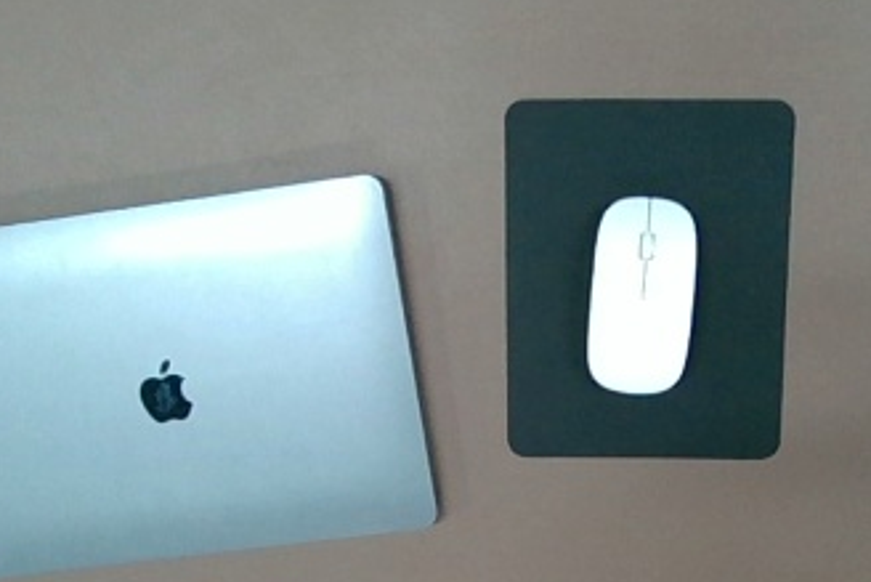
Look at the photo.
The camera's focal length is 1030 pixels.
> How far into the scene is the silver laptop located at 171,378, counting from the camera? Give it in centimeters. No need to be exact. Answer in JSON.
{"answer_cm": 61}
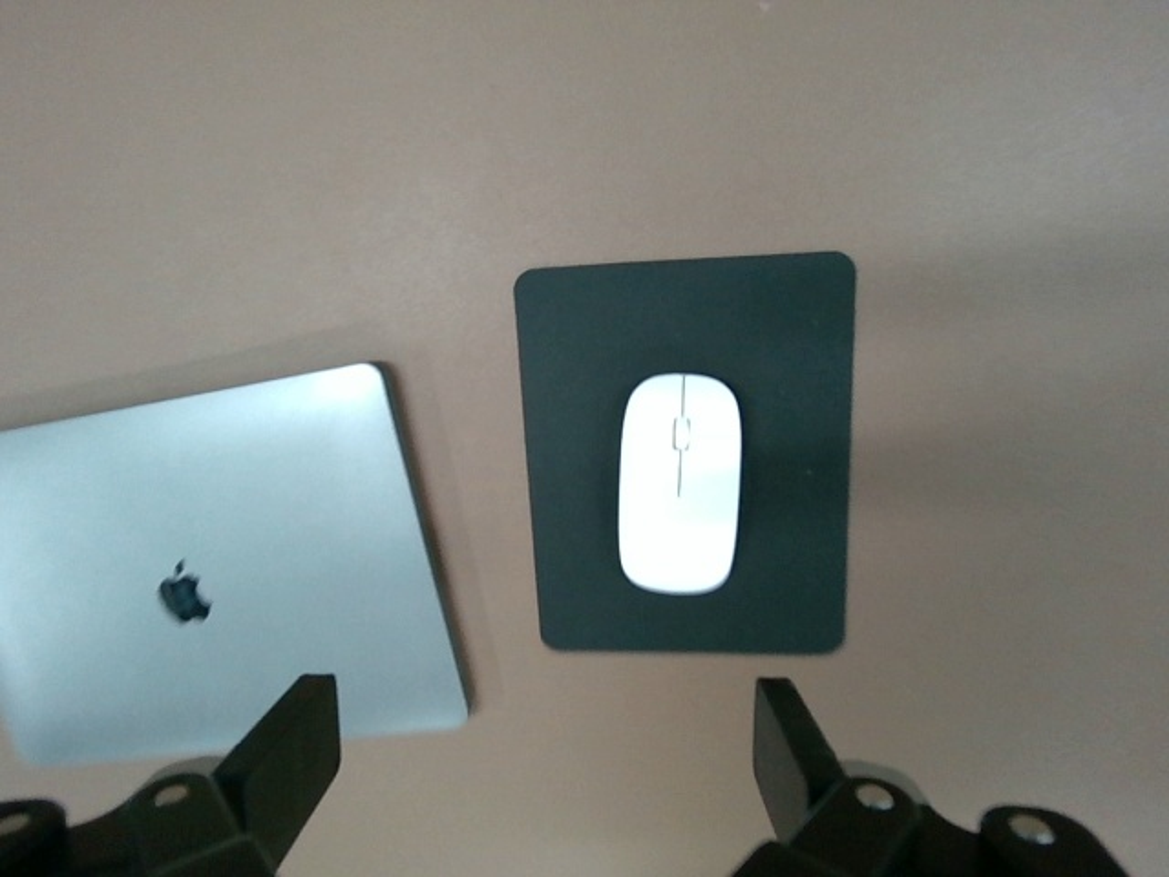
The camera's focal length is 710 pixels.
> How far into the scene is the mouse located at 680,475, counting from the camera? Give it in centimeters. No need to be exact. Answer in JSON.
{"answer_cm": 34}
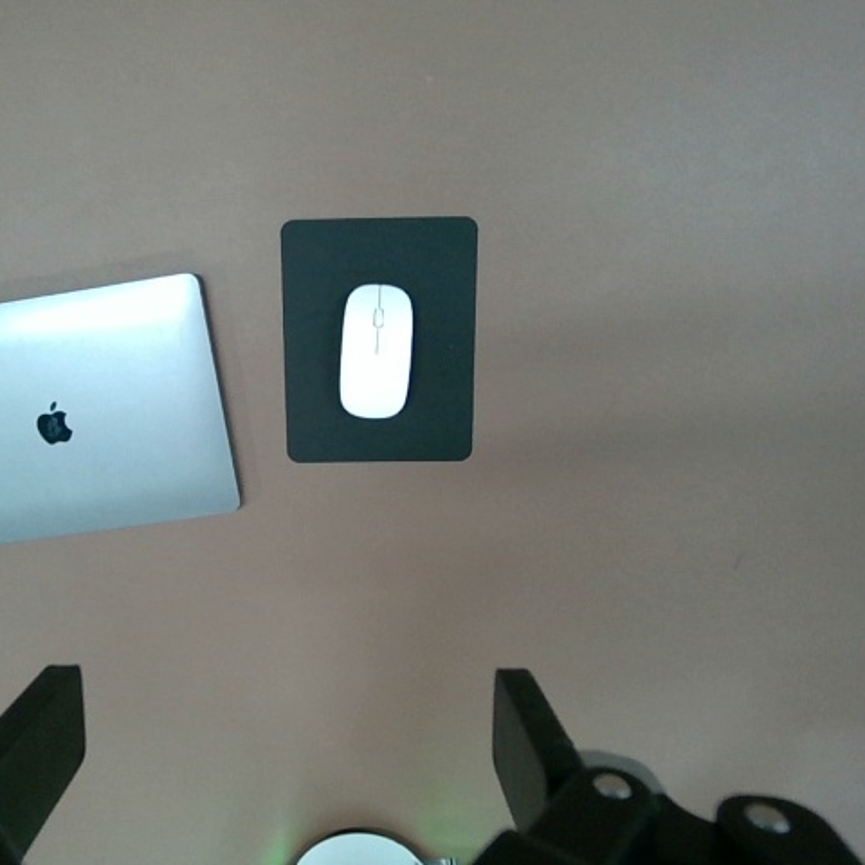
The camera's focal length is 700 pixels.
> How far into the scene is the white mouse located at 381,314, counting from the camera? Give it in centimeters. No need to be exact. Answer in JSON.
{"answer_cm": 58}
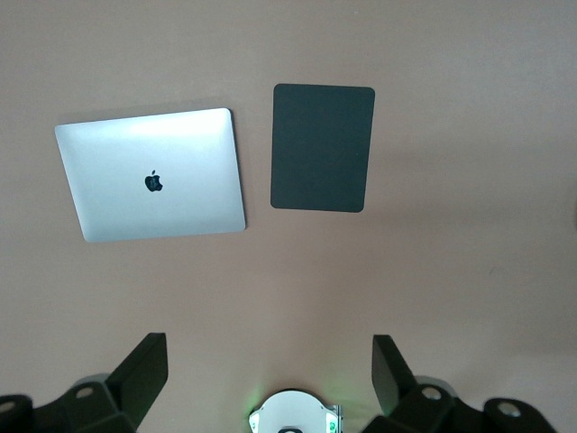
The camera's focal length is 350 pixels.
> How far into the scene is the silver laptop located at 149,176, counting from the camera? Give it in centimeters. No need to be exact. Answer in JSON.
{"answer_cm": 61}
